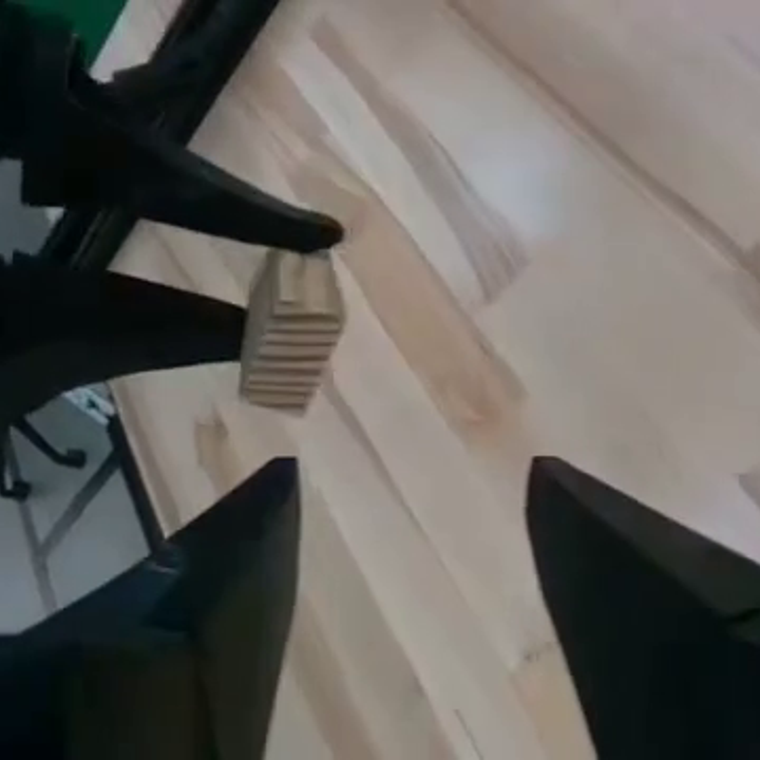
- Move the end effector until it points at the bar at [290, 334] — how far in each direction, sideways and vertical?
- 1.1 in to the left and 0.3 in up
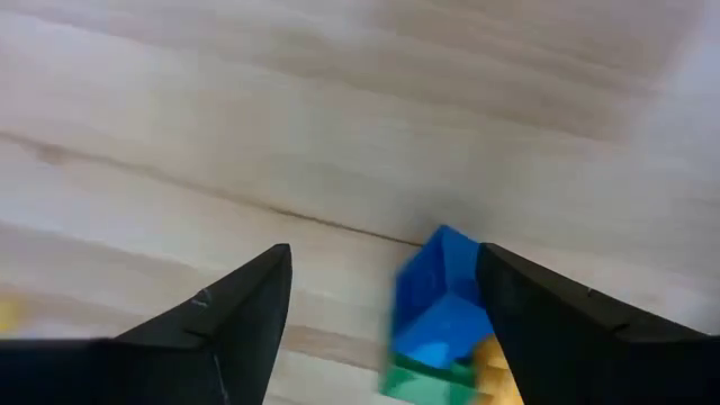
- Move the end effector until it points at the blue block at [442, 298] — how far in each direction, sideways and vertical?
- 0.5 in to the right and 0.3 in down
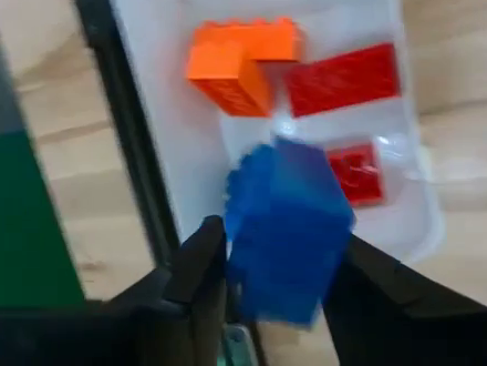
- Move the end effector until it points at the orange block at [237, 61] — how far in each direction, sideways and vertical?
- 0.4 in to the left and 1.7 in up
